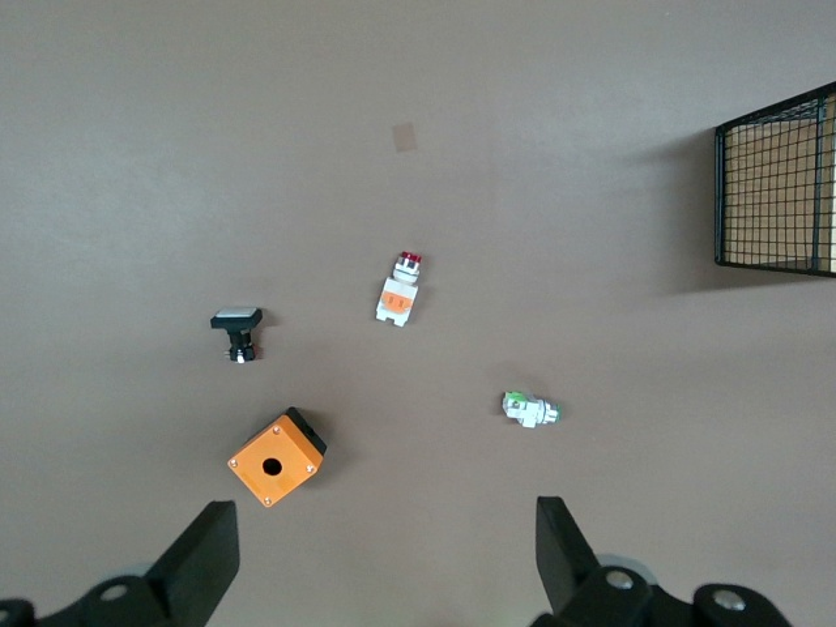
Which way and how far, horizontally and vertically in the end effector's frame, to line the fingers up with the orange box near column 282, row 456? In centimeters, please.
14.6 left and 12.6 down
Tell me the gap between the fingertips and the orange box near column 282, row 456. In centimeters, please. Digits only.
43.6
